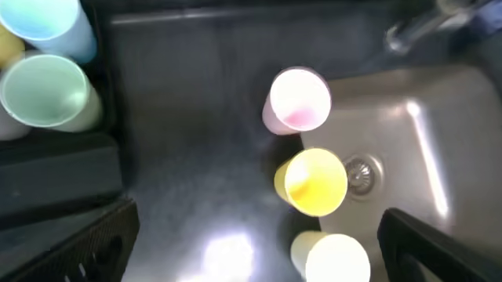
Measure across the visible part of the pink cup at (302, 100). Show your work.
Physical size: about 7.7 cm
Opposite edges: (267, 100), (330, 100)
Size in pixels = 330 - 267 = 63 px
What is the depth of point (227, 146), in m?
0.36
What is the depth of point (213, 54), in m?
0.38
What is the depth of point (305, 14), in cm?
42.1
